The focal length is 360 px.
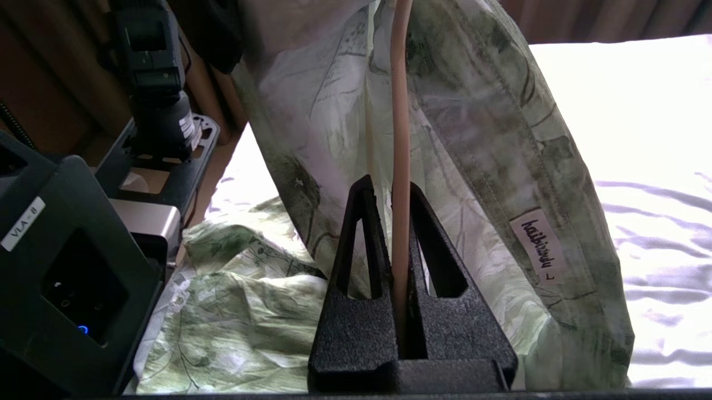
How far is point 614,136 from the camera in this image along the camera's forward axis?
0.545m

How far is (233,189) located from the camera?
1.827 ft

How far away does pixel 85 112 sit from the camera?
178.5 centimetres

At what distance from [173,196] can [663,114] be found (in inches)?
30.94

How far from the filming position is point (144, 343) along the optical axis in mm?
413

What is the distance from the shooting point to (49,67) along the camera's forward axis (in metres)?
1.602

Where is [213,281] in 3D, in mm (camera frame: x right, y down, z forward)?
(-166, 92, 410)

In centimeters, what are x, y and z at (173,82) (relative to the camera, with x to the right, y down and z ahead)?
(-27.7, -17.8, 53.4)

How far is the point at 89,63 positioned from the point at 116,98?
17.0 cm

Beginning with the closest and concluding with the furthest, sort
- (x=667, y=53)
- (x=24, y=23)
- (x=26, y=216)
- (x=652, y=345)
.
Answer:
(x=26, y=216), (x=652, y=345), (x=667, y=53), (x=24, y=23)

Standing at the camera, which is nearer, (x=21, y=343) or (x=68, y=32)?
(x=21, y=343)

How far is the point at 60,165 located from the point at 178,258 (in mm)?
291

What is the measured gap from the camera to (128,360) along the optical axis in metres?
0.419

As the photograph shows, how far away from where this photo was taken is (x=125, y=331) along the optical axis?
1.339 ft

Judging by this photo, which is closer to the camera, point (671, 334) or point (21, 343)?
point (21, 343)

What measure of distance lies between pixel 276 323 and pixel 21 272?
0.214 metres

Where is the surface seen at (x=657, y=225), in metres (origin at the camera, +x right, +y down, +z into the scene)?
(0.361, 0.030, 0.430)

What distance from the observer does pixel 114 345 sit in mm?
389

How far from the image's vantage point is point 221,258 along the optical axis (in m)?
0.459

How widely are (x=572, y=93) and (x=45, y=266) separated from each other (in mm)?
747

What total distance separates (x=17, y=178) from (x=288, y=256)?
25.5cm

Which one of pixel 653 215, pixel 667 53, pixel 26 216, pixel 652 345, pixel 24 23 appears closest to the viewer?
pixel 26 216

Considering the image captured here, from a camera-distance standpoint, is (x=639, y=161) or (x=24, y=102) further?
(x=24, y=102)
